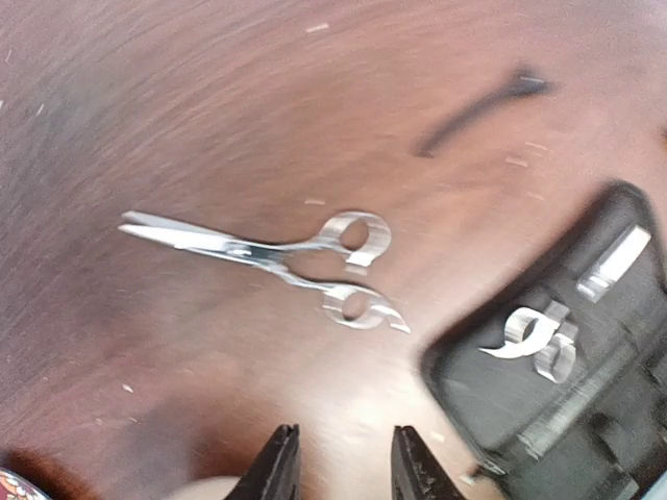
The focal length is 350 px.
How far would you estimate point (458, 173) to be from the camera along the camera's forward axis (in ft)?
0.641

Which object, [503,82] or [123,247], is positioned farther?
[503,82]

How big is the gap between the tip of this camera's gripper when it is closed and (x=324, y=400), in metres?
0.102

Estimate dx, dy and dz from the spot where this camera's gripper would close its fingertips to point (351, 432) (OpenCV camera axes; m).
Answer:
(0.005, 0.050, 0.099)

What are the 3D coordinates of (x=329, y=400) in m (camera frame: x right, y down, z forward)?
(-0.007, 0.080, 0.191)

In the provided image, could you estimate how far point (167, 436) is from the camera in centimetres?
18.2

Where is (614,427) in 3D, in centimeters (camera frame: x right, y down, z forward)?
(21.7, 13.3, 20.0)

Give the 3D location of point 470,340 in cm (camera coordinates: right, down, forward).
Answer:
(7.7, 4.7, 19.6)

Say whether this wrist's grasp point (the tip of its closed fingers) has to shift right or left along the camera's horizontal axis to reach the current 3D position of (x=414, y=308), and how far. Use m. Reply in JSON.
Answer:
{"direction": "right", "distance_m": 0.040}

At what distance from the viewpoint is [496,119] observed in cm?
19.7

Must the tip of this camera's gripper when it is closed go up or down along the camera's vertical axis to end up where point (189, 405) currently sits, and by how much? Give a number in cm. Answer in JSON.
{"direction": "down", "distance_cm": 3.3}

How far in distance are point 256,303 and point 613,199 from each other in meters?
0.262

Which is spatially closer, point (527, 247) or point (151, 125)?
point (151, 125)

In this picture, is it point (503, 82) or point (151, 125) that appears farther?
point (503, 82)

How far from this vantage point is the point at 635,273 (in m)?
0.205

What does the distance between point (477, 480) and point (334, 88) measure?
0.275 meters

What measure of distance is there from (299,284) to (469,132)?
13.6 cm

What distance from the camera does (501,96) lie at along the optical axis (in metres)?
0.198

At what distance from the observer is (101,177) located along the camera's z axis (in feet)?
0.572

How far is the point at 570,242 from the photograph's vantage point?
204 millimetres

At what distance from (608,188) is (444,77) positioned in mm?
149

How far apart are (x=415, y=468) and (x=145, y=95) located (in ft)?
0.752

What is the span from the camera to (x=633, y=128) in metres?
0.211

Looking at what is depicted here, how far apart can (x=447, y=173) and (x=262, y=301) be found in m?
0.128

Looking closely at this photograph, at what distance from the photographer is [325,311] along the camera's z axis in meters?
0.189
